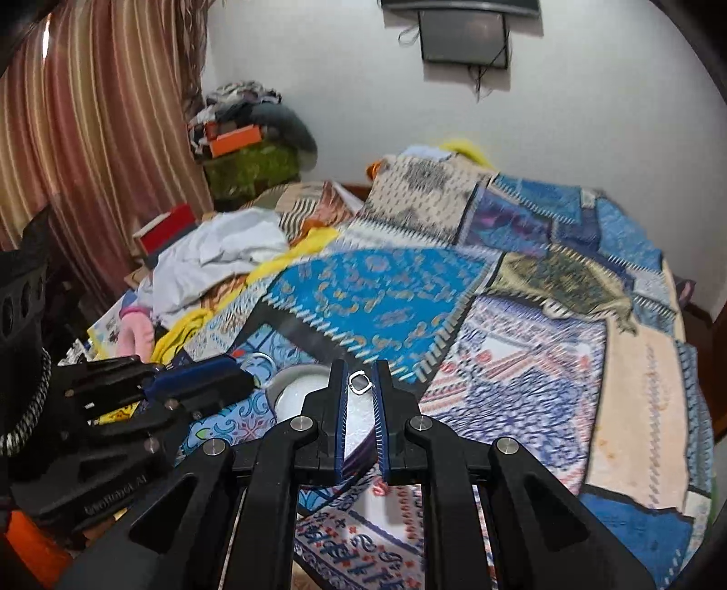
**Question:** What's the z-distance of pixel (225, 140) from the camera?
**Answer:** 118.9 centimeters from the camera.

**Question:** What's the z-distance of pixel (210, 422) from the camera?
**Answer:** 22.7 centimeters from the camera.

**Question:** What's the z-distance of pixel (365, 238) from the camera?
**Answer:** 55.7 centimeters from the camera.

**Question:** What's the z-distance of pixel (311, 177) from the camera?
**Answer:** 173.2 centimeters from the camera.

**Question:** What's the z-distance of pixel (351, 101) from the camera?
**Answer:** 126.2 centimeters from the camera.

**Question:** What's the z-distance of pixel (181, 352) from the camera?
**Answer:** 36.6 centimeters from the camera.

